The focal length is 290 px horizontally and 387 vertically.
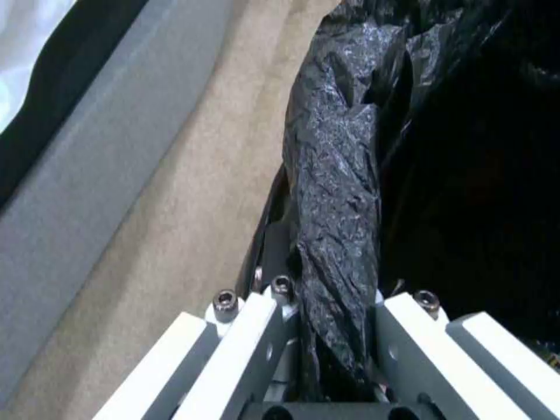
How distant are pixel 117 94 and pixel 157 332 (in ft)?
0.89

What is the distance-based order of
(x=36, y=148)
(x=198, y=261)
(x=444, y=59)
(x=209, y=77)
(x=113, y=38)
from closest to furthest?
(x=444, y=59), (x=36, y=148), (x=113, y=38), (x=198, y=261), (x=209, y=77)

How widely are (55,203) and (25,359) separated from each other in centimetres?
18.3

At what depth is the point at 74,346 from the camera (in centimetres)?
42.8

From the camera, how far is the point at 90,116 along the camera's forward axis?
1.223 feet

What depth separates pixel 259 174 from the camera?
55.9 centimetres

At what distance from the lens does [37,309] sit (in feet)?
1.28

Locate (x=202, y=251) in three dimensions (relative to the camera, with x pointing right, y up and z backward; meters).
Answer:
(-0.136, -0.051, -0.491)

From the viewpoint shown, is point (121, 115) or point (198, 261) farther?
point (198, 261)

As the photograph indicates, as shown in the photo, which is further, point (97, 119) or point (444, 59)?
point (97, 119)

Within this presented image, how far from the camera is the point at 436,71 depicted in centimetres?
14.7

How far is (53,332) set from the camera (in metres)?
0.43

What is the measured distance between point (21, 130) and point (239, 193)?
313 mm

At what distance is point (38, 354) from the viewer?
0.42 m

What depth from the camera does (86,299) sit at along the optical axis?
0.46 m

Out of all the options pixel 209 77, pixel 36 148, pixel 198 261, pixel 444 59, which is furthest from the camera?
pixel 209 77

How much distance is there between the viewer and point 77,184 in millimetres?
386

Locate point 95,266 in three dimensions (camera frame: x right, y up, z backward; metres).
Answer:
(-0.313, -0.069, -0.478)

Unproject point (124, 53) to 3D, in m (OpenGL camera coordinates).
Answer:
(-0.224, 0.170, -0.404)

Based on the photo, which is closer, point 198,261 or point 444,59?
point 444,59

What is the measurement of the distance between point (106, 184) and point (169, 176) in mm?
129

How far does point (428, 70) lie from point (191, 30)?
503 mm

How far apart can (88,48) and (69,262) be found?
23.4 centimetres
